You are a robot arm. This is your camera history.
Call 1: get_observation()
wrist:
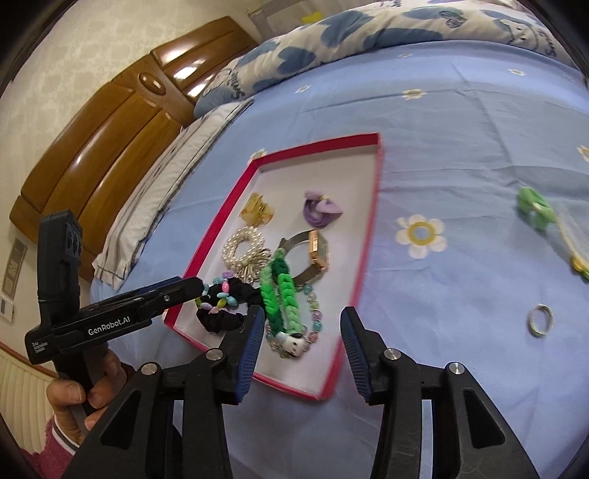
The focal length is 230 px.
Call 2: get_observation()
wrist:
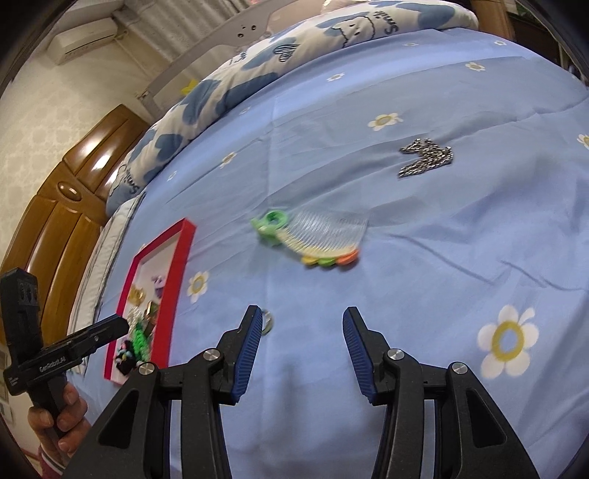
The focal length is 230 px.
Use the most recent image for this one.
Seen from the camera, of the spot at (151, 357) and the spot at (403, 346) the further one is the spot at (151, 357).
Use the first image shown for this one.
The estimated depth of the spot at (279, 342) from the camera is one hundred sixty-two millimetres.
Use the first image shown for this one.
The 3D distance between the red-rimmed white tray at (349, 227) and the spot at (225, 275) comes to one hundred forty-two millimetres.
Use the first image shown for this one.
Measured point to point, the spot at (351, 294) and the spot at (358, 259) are thirty-four millimetres apart.
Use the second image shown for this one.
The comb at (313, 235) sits two hundred twenty millimetres from the camera.
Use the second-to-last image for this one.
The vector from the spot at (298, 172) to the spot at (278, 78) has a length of six hundred forty-three millimetres.
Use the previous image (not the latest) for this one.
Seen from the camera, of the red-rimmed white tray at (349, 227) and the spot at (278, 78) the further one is the spot at (278, 78).
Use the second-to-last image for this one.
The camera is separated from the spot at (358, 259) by one hundred ninety-seven millimetres.
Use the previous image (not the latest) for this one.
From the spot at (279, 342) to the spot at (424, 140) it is two hundred eighty-two millimetres.
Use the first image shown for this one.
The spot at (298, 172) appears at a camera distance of three hundred eleven millimetres.
